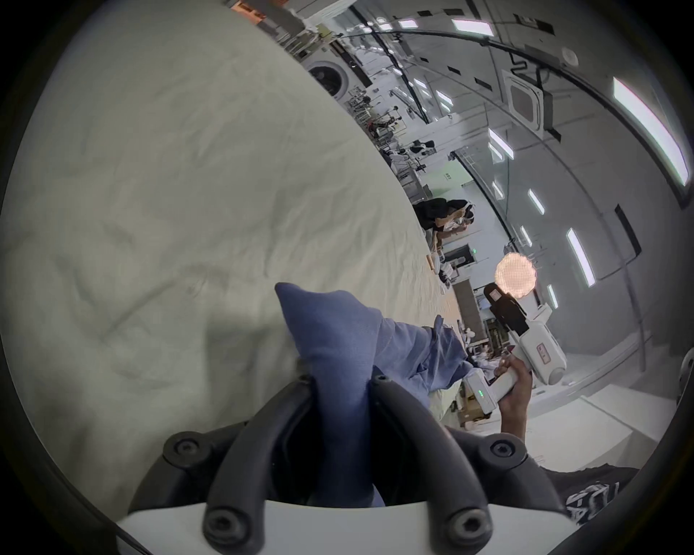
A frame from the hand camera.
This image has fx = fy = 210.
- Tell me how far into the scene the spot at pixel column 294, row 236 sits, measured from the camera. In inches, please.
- 6.2 in
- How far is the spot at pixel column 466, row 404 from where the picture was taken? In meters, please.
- 2.732 m
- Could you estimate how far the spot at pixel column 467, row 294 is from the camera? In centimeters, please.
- 324.0 cm
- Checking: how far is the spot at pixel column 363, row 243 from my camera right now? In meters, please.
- 0.269 m
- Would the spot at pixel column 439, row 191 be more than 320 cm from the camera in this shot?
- yep
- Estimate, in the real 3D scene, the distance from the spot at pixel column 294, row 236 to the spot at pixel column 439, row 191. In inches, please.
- 225.9 in
